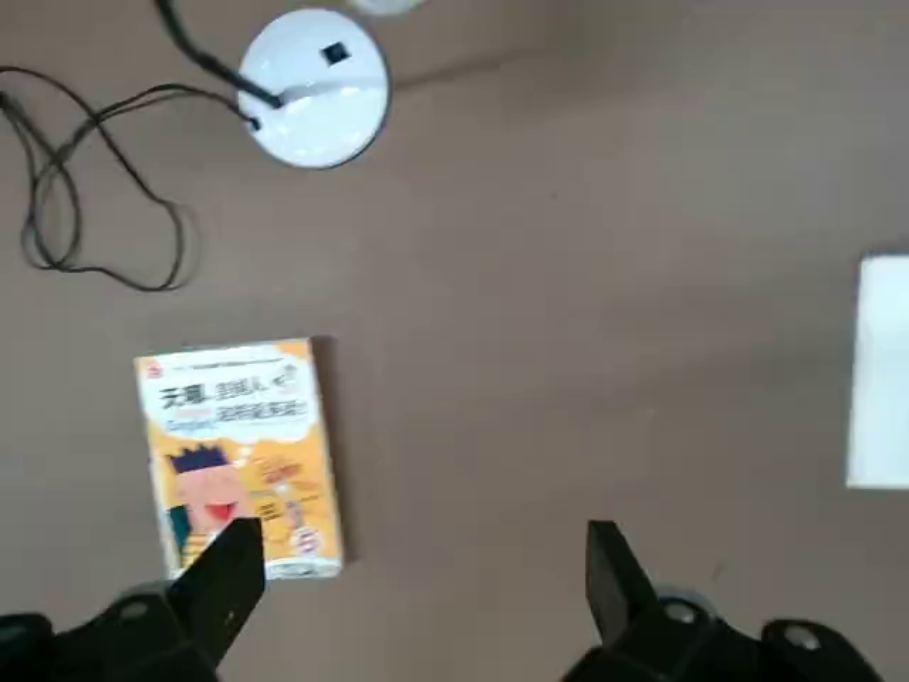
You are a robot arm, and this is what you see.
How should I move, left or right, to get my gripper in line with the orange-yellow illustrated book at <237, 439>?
Left
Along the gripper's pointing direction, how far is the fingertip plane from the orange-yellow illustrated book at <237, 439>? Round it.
0.36 m
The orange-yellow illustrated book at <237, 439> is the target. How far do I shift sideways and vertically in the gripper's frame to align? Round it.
0.21 m left, 0.08 m down
